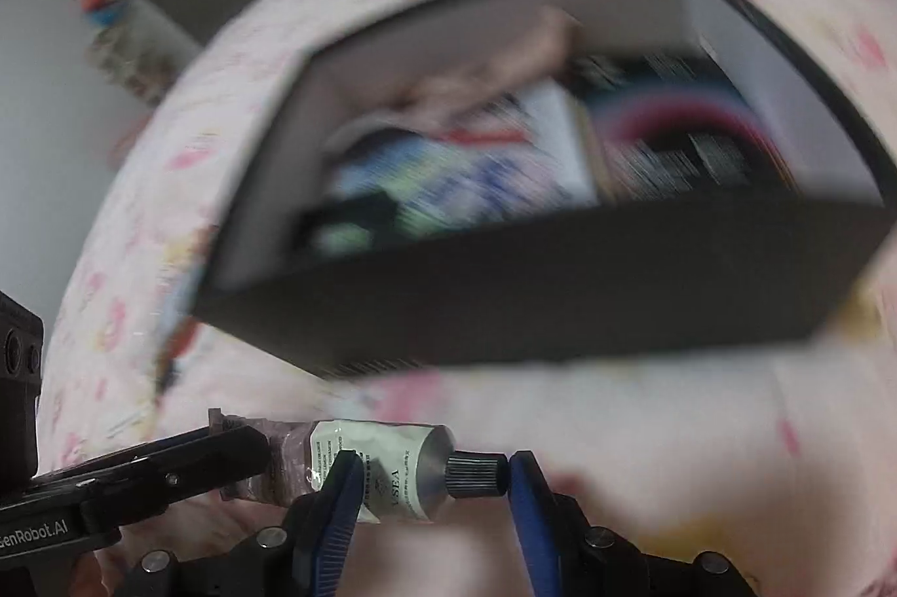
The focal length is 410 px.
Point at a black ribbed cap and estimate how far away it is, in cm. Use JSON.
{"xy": [473, 476], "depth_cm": 11.4}
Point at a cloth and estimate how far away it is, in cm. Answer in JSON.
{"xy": [644, 450], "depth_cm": 14.7}
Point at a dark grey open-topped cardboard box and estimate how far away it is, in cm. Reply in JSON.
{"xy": [685, 272], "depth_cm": 10.6}
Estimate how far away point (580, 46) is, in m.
0.221
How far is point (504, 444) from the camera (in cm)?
17.3
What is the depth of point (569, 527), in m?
0.079
